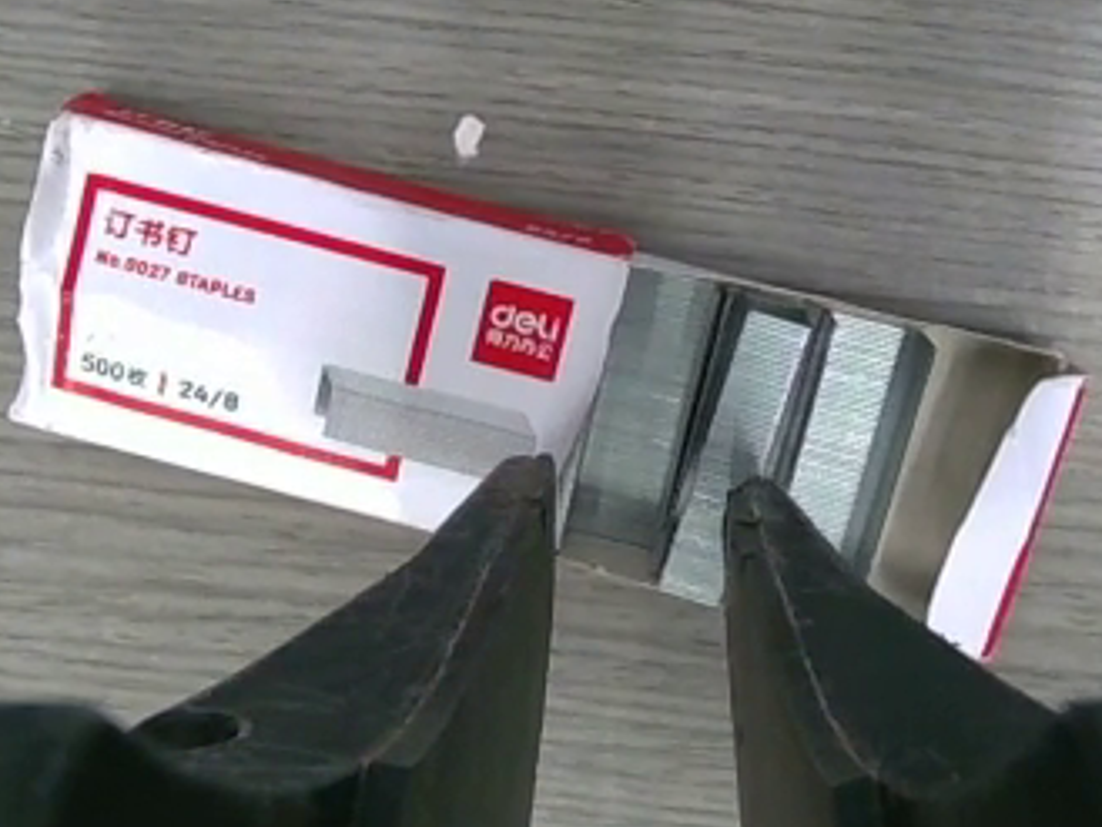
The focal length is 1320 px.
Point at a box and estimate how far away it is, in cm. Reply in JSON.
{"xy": [269, 316], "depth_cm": 15.1}
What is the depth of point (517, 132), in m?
0.158
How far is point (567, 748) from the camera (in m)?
0.176
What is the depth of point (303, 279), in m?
0.150
